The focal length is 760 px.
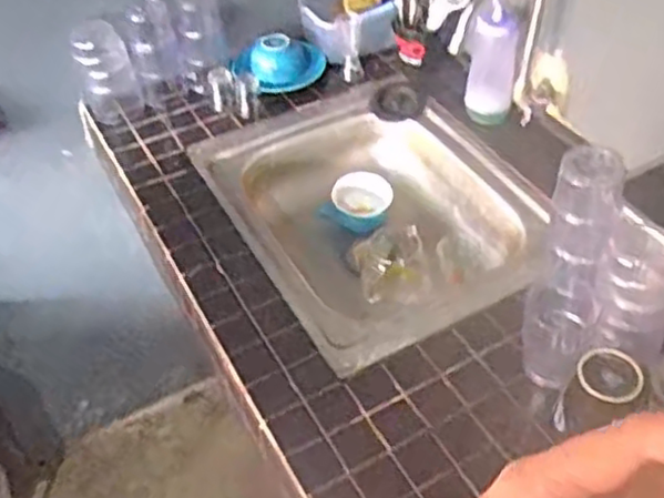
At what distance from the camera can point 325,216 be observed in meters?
1.216

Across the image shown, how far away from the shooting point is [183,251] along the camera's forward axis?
1.077 meters

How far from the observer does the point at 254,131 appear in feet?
4.070

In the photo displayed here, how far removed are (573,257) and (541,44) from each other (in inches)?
16.26

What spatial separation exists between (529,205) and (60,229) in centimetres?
88.7

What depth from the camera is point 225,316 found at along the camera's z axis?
38.17 inches

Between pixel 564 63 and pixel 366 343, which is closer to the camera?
pixel 366 343

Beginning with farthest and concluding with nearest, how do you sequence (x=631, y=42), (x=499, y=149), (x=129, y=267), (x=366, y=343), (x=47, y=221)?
(x=129, y=267), (x=47, y=221), (x=499, y=149), (x=631, y=42), (x=366, y=343)

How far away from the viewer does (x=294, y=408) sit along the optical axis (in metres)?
0.856

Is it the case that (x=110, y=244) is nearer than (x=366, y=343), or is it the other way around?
(x=366, y=343)

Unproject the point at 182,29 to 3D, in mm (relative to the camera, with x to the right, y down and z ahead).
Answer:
(-251, -369, 1261)

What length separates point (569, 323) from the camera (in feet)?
2.792

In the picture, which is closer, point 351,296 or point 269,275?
point 269,275

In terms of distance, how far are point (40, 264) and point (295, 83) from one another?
0.616 meters

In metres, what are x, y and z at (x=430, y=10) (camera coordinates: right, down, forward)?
(0.168, -0.407, 1.269)

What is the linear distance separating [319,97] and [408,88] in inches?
6.13

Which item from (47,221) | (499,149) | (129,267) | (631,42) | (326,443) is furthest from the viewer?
(129,267)

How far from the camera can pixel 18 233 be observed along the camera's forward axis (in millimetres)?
1413

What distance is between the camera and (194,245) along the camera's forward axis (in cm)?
107.8

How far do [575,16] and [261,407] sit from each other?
726mm

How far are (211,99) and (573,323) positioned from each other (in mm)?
765

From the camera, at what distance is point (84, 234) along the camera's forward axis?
4.981ft

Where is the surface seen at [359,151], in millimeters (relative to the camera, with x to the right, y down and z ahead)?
(47, -166, 1274)
